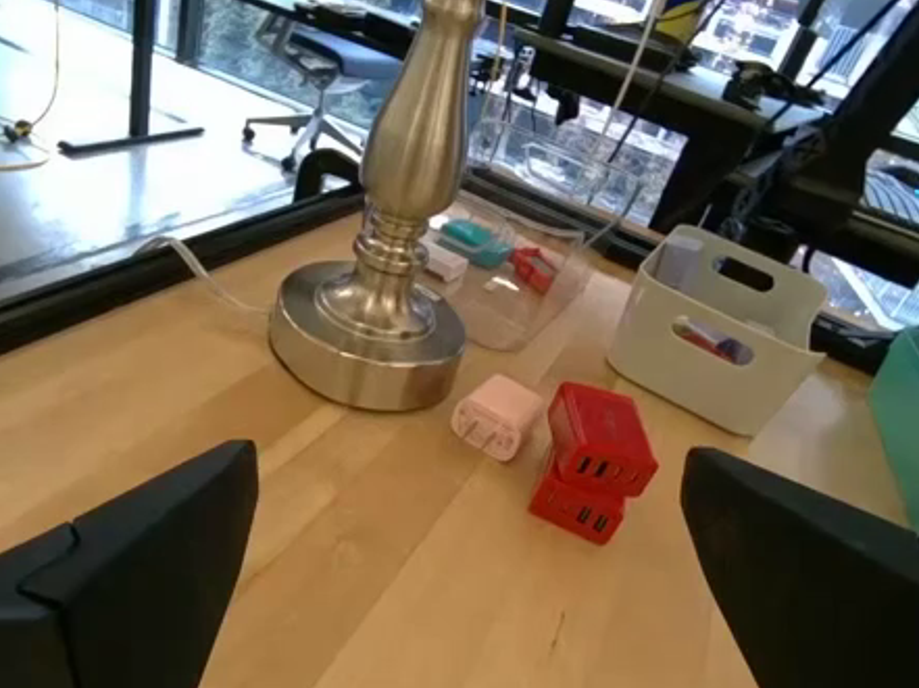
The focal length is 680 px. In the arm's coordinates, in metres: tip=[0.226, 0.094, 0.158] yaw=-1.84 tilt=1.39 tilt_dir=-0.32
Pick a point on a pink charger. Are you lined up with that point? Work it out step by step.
Pink charger: pixel (497, 411)
Spot straight below the gripper: below the picture
Error right in the picture ≈ 0.084 m
Error up in the picture ≈ 0.239 m
Picture right, in the arm's axes = (cos(yaw), sin(yaw)) = (cos(-1.84), sin(-1.84)) = (-0.266, -0.964)
Picture up, in the arm's axes = (-sin(yaw), cos(yaw)) = (0.964, -0.266)
Move = error right · picture right + error up · picture up = 0.084 · (-0.266, -0.964) + 0.239 · (0.964, -0.266) = (0.208, -0.145) m
Target = tip + move = (0.226, 0.094) + (0.208, -0.145) = (0.434, -0.051) m
Distance to move = √(0.208² + (-0.145)²) = 0.254 m
Lined up (within 0.02 m)? 0.254 ≥ 0.02, so no
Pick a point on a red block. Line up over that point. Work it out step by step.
Red block: pixel (609, 463)
Spot straight below the gripper: below the picture
Error right in the picture ≈ 0.131 m
Error up in the picture ≈ 0.182 m
Picture right, in the arm's axes = (cos(yaw), sin(yaw)) = (cos(-1.84), sin(-1.84)) = (-0.266, -0.964)
Picture up, in the arm's axes = (-sin(yaw), cos(yaw)) = (0.964, -0.266)
Move = error right · picture right + error up · picture up = 0.131 · (-0.266, -0.964) + 0.182 · (0.964, -0.266) = (0.141, -0.175) m
Target = tip + move = (0.226, 0.094) + (0.141, -0.175) = (0.367, -0.081) m
Distance to move = √(0.141² + (-0.175)²) = 0.225 m
Already lined up (within 0.02 m)? 0.225 ≥ 0.02, so no
